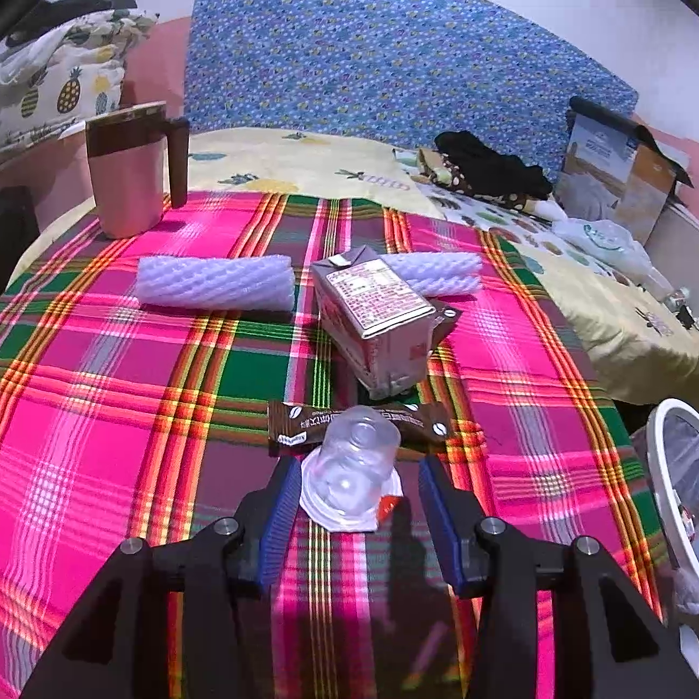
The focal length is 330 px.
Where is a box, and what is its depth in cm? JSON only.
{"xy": [376, 319], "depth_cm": 13.9}
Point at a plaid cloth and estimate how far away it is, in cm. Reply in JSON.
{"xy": [95, 418], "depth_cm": 13.2}
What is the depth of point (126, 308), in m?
0.184
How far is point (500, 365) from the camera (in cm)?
21.7
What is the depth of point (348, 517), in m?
0.130
